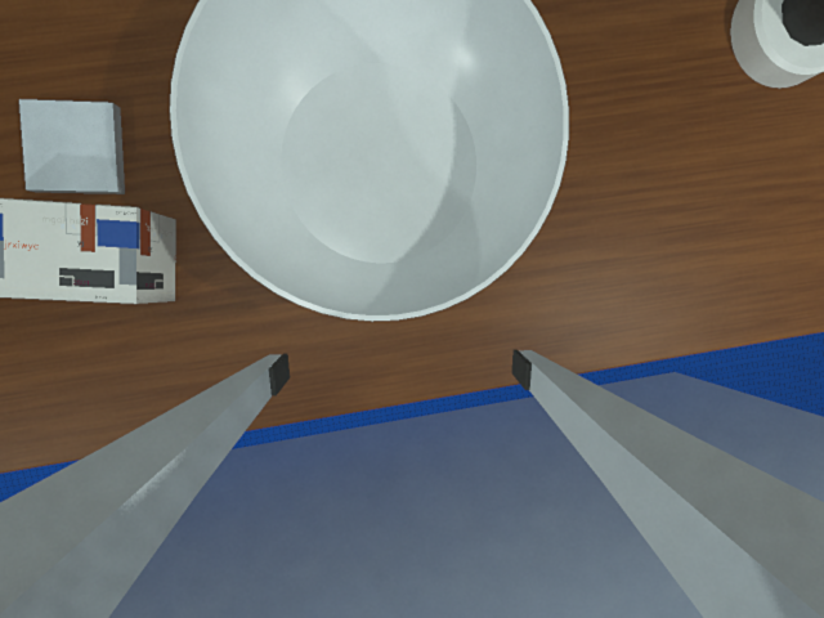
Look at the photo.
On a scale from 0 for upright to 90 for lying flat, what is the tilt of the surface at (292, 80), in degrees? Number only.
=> 48
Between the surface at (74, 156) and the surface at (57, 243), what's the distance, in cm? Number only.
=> 7.6
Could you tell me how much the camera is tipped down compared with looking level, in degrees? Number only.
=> 85
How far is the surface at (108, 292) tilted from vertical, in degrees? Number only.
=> 90
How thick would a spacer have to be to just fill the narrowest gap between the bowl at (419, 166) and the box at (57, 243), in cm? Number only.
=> 5.3
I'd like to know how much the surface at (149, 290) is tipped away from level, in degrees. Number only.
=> 90
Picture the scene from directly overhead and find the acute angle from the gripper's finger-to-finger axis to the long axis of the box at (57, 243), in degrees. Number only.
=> 4
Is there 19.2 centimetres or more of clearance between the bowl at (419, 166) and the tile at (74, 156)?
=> no
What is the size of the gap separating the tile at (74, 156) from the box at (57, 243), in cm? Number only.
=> 1.3
